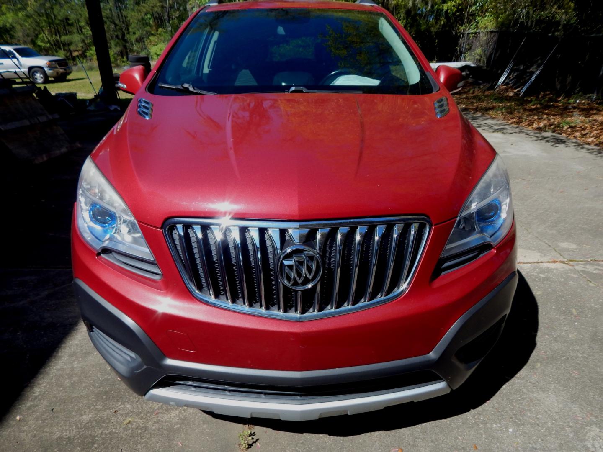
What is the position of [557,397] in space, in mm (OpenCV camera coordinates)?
(1282, 859, 2359)

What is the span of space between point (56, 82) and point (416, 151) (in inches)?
972

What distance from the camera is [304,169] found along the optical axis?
5.82 feet

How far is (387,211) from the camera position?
5.46ft

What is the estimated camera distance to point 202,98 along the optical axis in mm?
2498

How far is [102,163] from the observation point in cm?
203

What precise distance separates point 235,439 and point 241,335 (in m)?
0.76

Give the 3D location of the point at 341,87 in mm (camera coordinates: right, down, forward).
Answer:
(229, -792, 2697)

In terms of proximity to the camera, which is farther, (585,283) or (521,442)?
(585,283)

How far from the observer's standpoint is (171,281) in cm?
172

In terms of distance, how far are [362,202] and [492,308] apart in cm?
71

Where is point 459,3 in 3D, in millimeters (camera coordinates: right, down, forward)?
(5356, -7521, 15922)

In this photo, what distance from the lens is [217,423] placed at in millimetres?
2242

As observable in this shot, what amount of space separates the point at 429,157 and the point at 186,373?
1.27 metres

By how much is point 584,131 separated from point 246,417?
8082 mm

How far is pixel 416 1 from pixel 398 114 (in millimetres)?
15748

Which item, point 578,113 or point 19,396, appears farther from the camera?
point 578,113

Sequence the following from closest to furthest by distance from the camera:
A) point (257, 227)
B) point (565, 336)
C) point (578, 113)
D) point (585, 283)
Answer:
point (257, 227) < point (565, 336) < point (585, 283) < point (578, 113)

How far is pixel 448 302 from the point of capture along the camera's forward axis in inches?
68.6

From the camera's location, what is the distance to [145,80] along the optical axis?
9.67 feet

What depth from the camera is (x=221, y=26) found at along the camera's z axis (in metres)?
3.26

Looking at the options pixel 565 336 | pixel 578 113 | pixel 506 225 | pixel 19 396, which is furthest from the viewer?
pixel 578 113

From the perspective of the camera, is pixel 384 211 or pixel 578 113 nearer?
pixel 384 211
